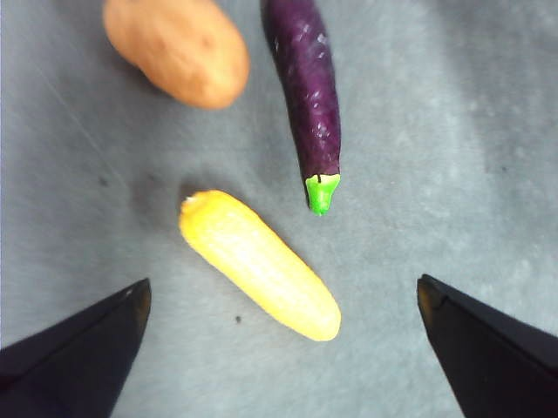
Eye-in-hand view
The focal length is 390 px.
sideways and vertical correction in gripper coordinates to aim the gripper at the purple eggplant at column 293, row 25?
Right 5 mm, up 96 mm.

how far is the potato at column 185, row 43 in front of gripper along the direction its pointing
About 130 mm.

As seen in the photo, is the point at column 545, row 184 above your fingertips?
Yes.

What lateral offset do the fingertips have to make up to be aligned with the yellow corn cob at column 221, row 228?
Left 37 mm.

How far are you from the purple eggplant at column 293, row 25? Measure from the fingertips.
About 217 mm.

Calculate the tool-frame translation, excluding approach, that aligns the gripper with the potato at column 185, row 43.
Left 57 mm, up 81 mm.

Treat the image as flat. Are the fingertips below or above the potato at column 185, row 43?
Below.

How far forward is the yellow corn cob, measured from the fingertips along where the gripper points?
About 98 mm.

